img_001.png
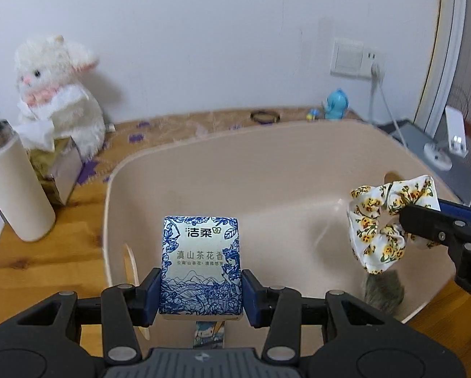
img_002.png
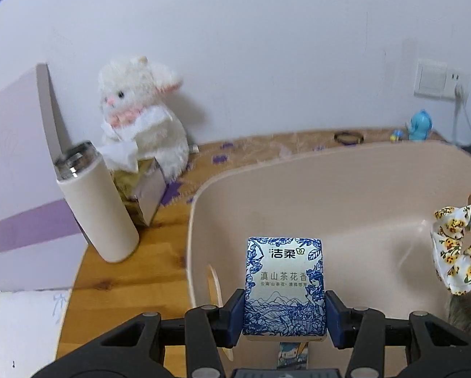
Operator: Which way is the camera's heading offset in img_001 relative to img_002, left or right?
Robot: right
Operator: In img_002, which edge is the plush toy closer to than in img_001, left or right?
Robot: right
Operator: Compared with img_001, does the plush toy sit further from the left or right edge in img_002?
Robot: left
